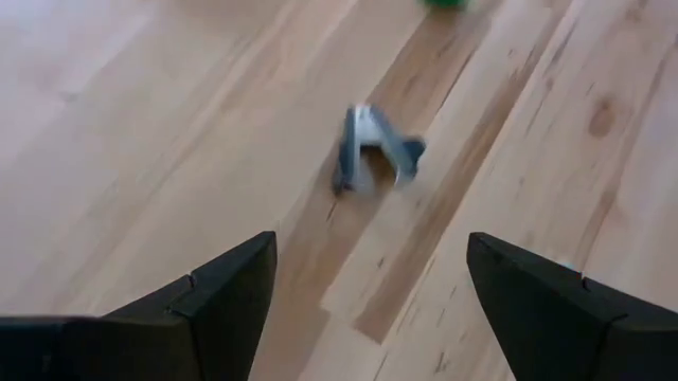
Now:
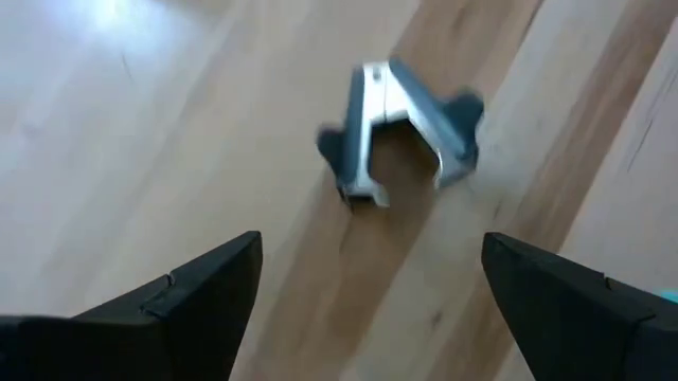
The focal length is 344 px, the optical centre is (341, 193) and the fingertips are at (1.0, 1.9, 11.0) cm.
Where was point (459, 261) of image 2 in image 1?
[397, 229]
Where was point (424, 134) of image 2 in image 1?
[388, 156]
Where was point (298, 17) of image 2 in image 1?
[308, 62]
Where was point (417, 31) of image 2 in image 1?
[384, 88]
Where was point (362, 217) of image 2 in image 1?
[342, 199]
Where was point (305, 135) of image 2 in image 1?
[308, 142]
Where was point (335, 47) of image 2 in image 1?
[332, 87]
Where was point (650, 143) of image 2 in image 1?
[495, 171]
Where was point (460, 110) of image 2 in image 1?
[410, 146]
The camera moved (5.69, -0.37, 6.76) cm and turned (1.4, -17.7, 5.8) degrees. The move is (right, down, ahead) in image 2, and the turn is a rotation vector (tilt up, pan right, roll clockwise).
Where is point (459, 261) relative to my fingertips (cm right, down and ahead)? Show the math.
Same point in image 1: (397, 229)
Lens distortion: small
Corrected for the turn = (397, 229) rotated by (-1.4, 17.7, -5.8) degrees = (520, 230)
Parallax in x = 520 − 459 = 61 px
Pixels from centre = 520 − 341 = 179 px
Depth = (focal length × move right − pixels from centre × move ahead) ÷ parallax = (344 × 5.69 − 179 × 6.76) ÷ 61 = (1957.36 − 1210.04) ÷ 61 = 747.32 ÷ 61 = 12.3 cm
Right of the camera = (x − centre x) × depth ÷ focal length = (459 − 341) × 12.3 ÷ 344 = 4.2 cm
Down from the camera = (y − centre y) × depth ÷ focal length = (261 − 193) × 12.3 ÷ 344 = 2.4 cm
Offset = (right, down, depth) − fingertips = (4.2, 2.4, 12.3) − (1.0, 1.9, 11.0) = (3.2, 0.5, 1.3) cm
Between the fingers? maybe
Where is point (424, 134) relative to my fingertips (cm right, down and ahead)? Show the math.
Same point in image 1: (388, 156)
Lens distortion: small
Corrected for the turn = (388, 156) rotated by (-1.4, 17.7, -5.8) degrees = (500, 151)
Parallax in x = 500 − 424 = 76 px
Pixels from centre = 500 − 341 = 159 px
Depth = (focal length × move right − pixels from centre × move ahead) ÷ parallax = (344 × 5.69 − 159 × 6.76) ÷ 76 = (1957.36 − 1074.84) ÷ 76 = 882.52 ÷ 76 = 11.6 cm
Right of the camera = (x − centre x) × depth ÷ focal length = (424 − 341) × 11.6 ÷ 344 = 2.8 cm
Down from the camera = (y − centre y) × depth ÷ focal length = (134 − 193) × 11.6 ÷ 344 = -2.0 cm
Offset = (right, down, depth) − fingertips = (2.8, -2.0, 11.6) − (1.0, 1.9, 11.0) = (1.8, -3.9, 0.6) cm
Between the fingers? no
